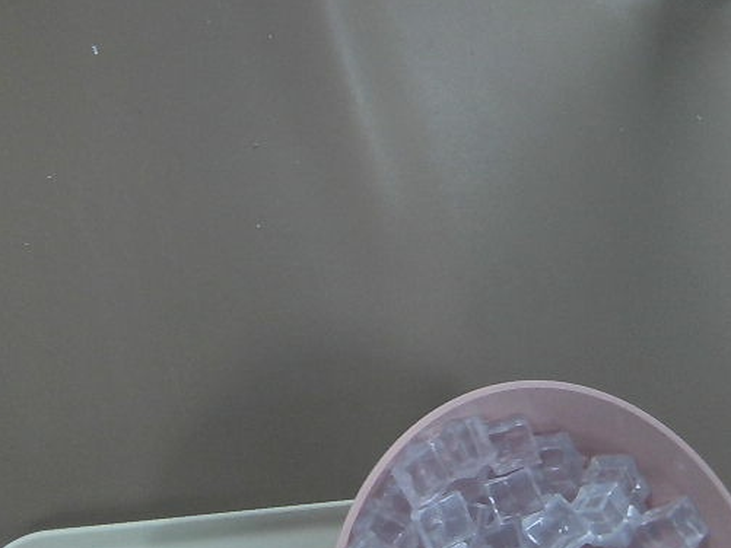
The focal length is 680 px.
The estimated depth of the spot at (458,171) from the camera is 46.2 centimeters.
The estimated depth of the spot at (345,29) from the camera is 48.5 centimeters.
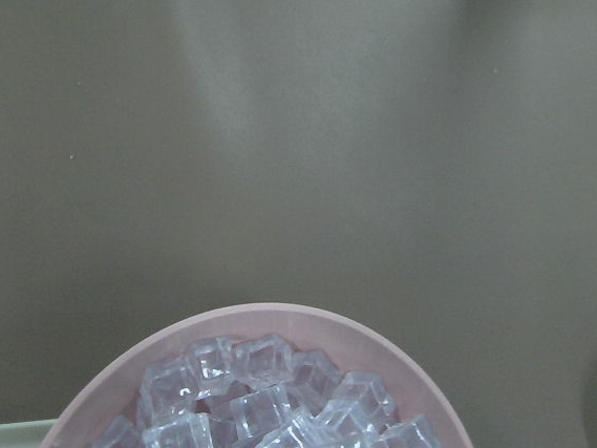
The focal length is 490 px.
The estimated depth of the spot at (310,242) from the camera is 34.7 centimeters.
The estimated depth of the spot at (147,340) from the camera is 20.6 centimeters.
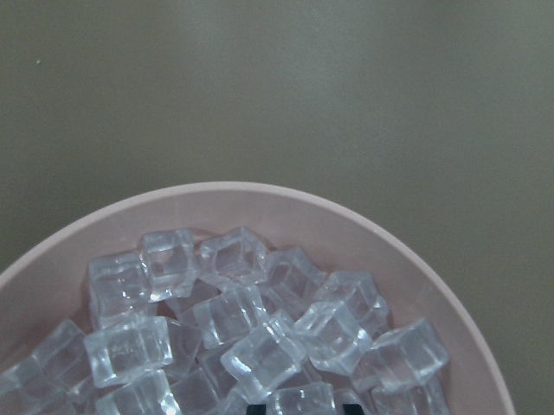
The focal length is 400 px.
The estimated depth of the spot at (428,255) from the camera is 26.5 centimeters.
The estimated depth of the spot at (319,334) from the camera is 16.6 centimeters.
